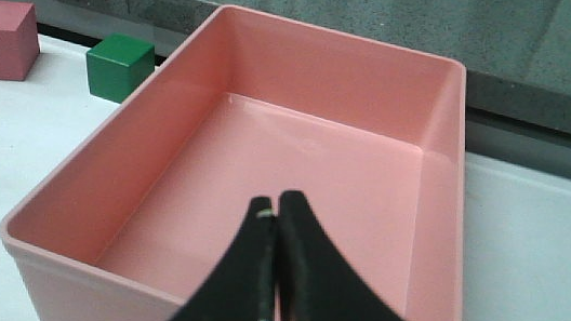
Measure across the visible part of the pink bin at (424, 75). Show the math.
Real span ≈ 26.4 cm
Edges: (40, 183), (463, 183)
Apparent span = 463 - 40 = 423 px
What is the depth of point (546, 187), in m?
0.509
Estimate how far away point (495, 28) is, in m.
0.569
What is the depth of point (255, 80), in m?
0.552
